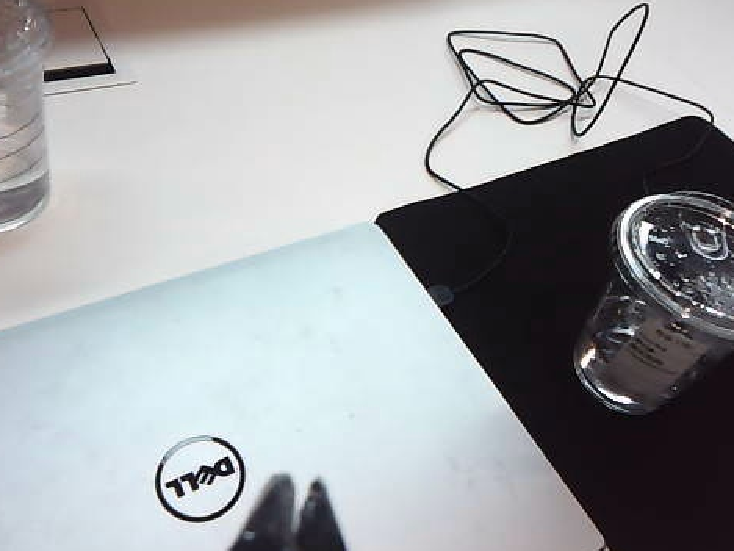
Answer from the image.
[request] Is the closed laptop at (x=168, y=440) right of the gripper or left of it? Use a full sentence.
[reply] To bring the tool in line with the closed laptop at (x=168, y=440), nudge it left.
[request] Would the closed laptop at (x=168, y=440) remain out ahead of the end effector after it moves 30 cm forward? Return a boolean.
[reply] false
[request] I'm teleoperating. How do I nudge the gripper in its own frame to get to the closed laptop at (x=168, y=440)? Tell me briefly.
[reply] Move 8.9 cm left, 17.9 cm down and 18.3 cm forward.
